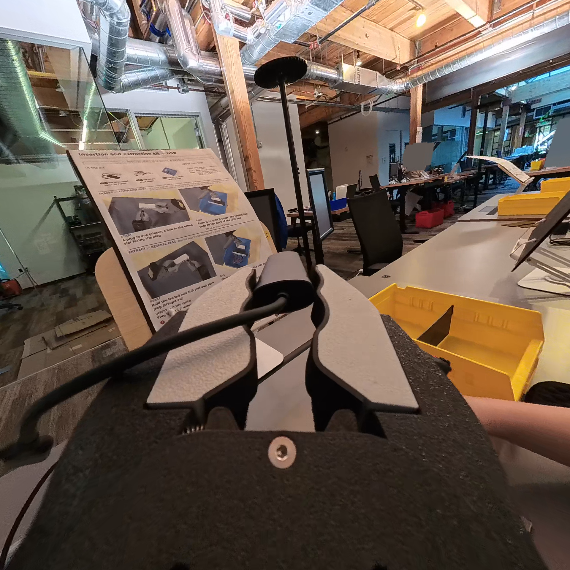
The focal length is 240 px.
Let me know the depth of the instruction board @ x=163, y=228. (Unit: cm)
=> About 43.8 cm
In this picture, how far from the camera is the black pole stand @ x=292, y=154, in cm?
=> About 196.6 cm
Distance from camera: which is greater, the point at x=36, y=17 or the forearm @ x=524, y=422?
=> The point at x=36, y=17
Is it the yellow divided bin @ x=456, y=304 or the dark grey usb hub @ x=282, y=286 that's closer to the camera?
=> The dark grey usb hub
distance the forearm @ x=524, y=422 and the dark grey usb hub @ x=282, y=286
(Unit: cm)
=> About 38.6 cm
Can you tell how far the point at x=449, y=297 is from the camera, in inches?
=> About 21.7 in
